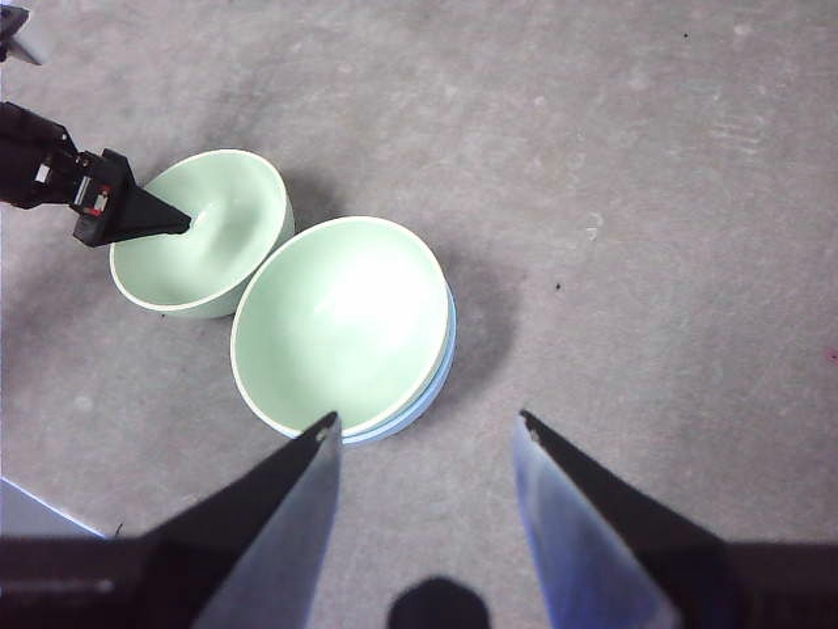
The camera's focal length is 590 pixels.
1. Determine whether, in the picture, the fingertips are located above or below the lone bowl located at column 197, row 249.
In the picture, the fingertips are below the lone bowl located at column 197, row 249.
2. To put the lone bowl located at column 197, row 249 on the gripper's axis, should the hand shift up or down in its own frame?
Shift down.
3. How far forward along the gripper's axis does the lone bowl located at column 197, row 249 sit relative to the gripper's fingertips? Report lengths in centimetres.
About 33.2 centimetres along the axis.
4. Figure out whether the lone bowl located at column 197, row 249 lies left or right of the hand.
The answer is left.
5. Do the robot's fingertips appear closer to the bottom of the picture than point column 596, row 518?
No.
